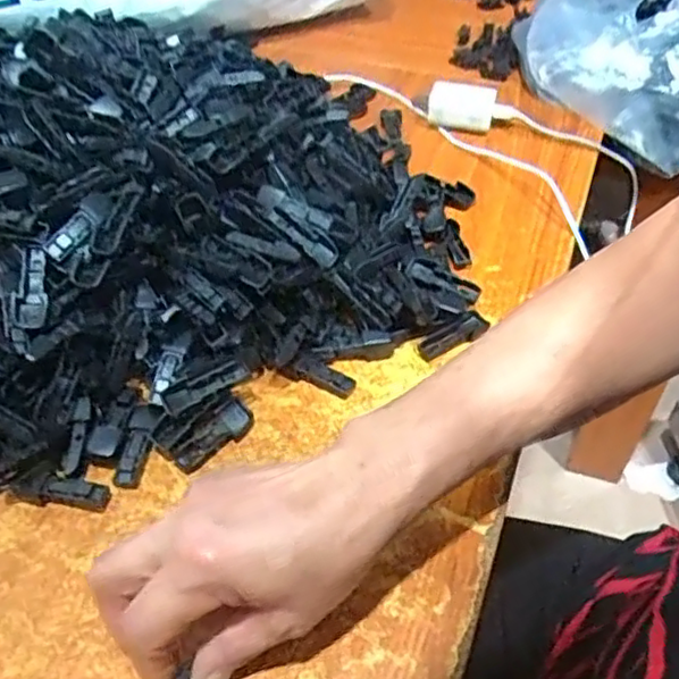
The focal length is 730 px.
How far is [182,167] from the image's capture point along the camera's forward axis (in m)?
0.480

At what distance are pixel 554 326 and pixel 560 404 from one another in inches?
1.49

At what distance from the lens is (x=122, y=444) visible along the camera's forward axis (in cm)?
40.9

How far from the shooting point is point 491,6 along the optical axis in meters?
0.822

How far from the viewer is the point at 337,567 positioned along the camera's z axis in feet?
0.957

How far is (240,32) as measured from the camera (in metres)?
0.742

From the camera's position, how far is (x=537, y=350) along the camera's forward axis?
1.109 ft

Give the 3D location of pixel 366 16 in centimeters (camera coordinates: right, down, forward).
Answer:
(3.0, -33.8, 80.8)

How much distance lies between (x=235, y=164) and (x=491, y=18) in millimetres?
429

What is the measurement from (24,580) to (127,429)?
0.095 meters

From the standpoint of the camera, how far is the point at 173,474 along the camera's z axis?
0.407 m

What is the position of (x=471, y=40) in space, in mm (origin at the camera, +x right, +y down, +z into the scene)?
(133, -296, 756)

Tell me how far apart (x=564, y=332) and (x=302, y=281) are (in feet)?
0.579

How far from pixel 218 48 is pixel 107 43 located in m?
0.079

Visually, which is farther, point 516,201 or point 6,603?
point 516,201

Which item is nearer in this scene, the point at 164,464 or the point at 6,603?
the point at 6,603

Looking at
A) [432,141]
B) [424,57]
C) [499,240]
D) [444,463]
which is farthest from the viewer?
[424,57]

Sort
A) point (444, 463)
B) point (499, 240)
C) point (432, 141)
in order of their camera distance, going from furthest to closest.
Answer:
point (432, 141) > point (499, 240) > point (444, 463)

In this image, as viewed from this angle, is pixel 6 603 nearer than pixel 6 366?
Yes

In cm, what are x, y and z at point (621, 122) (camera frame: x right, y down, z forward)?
(23.5, -17.8, 61.5)

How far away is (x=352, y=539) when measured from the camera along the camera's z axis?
293 millimetres

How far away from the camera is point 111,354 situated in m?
0.433

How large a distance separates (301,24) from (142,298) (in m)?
0.438
